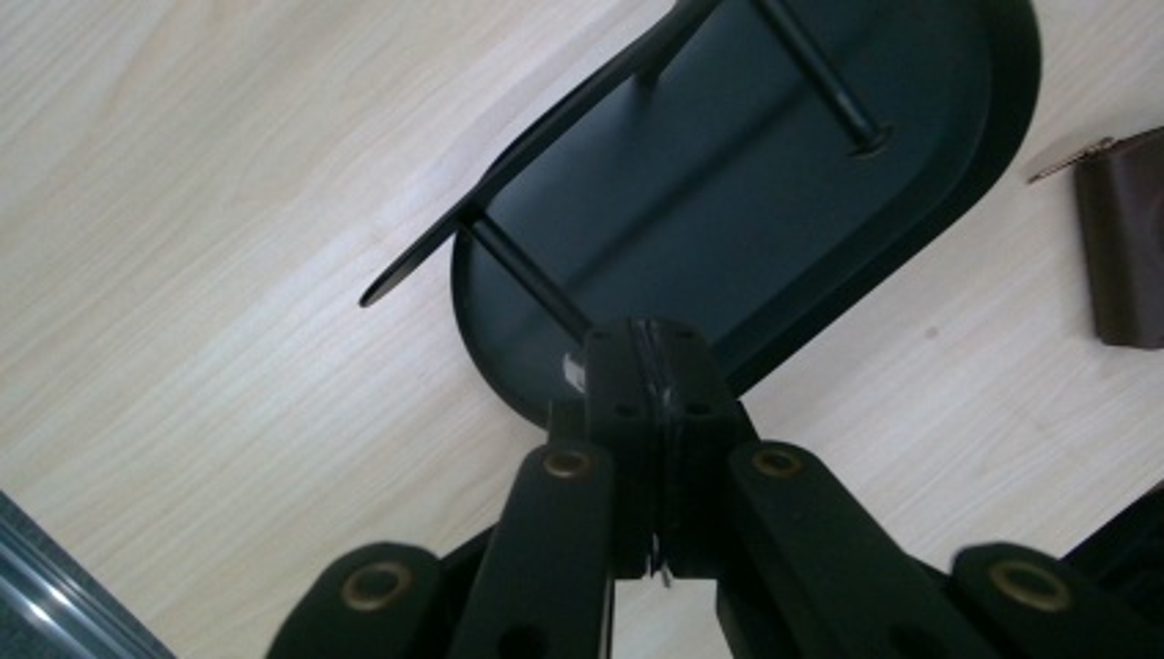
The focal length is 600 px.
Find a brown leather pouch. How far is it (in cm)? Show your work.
Position in the image: (1121, 168)
Opposite edges: (1120, 141), (1120, 344)
Size in the image = 344 - 141 = 203 px
Physical size ≈ 9.9 cm
Depth = focal length * physical size / size in the image = 600 * 9.9 / 203 = 29.3 cm
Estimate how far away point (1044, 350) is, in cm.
31.1
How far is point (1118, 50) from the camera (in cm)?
29.4
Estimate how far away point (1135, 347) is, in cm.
29.3
